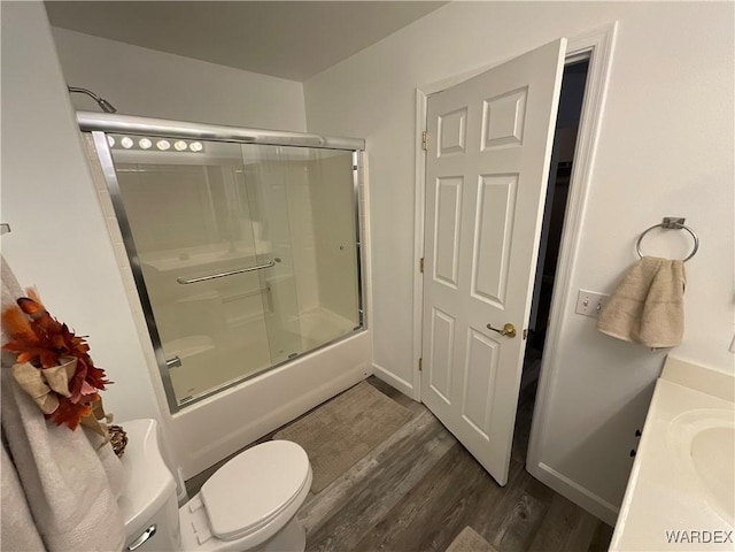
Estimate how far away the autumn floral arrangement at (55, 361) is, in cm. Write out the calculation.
Edge pixels: (2, 309), (102, 432)
Physical size ≈ 27.2 cm
Size in pixels = √((102 − 2)² + (432 − 309)²) = 159 px
Focal length ≈ 290 px
Distance = focal length × physical size ÷ size in pixels = 290 × 27.2 ÷ 159 = 49.6 cm
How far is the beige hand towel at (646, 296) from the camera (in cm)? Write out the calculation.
Edge pixels: (648, 256), (648, 347)
Physical size ≈ 29.4 cm
Size in pixels = 347 − 256 = 91 px
Distance = focal length × physical size ÷ size in pixels = 290 × 29.4 ÷ 91 = 93.7 cm
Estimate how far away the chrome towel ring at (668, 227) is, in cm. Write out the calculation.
Edge pixels: (635, 242), (699, 242)
Physical size ≈ 20.3 cm
Size in pixels = 699 − 635 = 64 px
Distance = focal length × physical size ÷ size in pixels = 290 × 20.3 ÷ 64 = 92.0 cm
